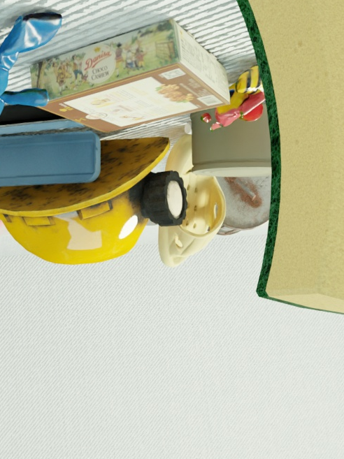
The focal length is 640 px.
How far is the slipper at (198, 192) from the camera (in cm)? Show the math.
Opposite edges: (188, 134), (173, 267)
Physical span across the view ≈ 19.6 cm
Span in the image = √((188 - 173)² + (267 - 134)²) = 134 px
Distance from the camera = focal length × physical span / span in the image = 640 × 19.6 / 134 = 93.6 cm
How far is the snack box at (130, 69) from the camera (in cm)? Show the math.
Opposite edges: (41, 107), (219, 63)
Physical span across the view ≈ 17.4 cm
Span in the image = √((219 - 41)² + (107 - 63)²) = 183 px
Distance from the camera = focal length × physical span / span in the image = 640 × 17.4 / 183 = 60.9 cm
